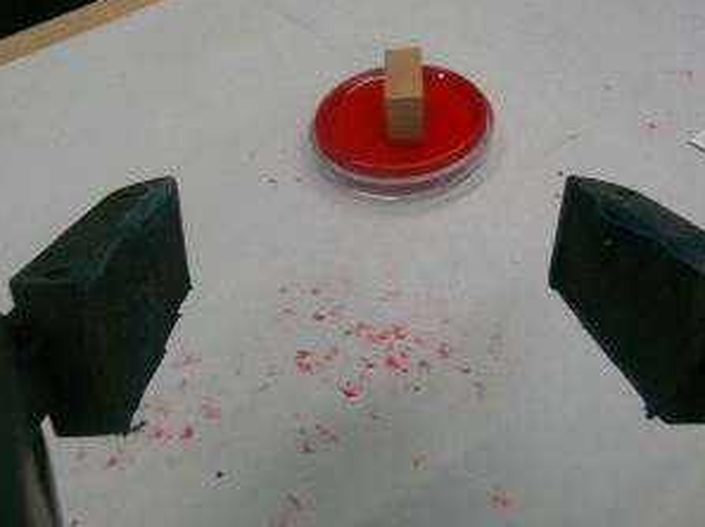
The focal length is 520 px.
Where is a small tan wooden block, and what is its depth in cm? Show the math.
Location: (404, 81)
Endpoints: (404, 48), (404, 141)
Span in pixels = 141 − 48 = 93 px
Physical span ≈ 4.0 cm
Distance from the camera = focal length × physical span ÷ span in pixels = 520 × 4.0 ÷ 93 = 22.4 cm
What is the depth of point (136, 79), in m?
0.307
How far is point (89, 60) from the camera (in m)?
0.332
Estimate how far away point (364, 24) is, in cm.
31.4
